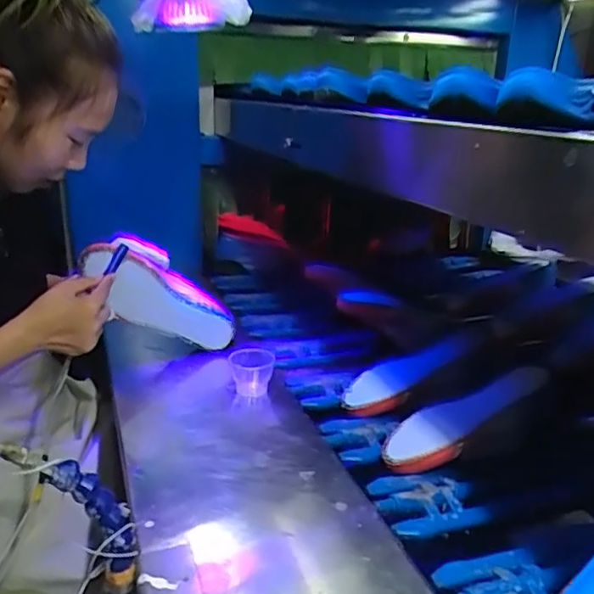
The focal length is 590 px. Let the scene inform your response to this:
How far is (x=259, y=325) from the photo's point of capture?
1146 mm

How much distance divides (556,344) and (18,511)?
962mm

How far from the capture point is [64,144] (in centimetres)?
71.1

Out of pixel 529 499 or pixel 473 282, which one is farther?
pixel 473 282

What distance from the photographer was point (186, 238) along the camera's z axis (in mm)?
1428

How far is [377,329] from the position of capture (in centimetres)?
103.5

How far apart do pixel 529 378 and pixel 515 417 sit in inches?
2.66

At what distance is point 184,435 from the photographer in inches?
29.67

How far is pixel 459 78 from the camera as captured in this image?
610mm

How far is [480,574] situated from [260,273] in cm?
95.3

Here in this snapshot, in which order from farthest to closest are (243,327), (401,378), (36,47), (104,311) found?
(243,327) → (401,378) → (104,311) → (36,47)

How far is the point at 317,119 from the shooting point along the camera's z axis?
31.20 inches

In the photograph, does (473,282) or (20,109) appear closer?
(20,109)

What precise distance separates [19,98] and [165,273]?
12.19 inches

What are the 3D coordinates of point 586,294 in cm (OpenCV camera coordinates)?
(58.0, -0.6, 117.1)

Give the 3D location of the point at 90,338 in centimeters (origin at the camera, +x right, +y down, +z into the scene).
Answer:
(-25.5, 5.1, 72.3)

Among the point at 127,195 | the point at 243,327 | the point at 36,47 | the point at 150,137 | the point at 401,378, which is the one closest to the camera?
the point at 36,47

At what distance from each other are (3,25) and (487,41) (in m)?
1.143

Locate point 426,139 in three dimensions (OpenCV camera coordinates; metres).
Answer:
(0.130, -0.158, 0.589)

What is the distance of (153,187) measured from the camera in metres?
1.403

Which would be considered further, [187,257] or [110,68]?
[187,257]

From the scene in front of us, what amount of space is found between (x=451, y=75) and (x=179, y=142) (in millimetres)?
789

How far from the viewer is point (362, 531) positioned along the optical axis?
584 millimetres
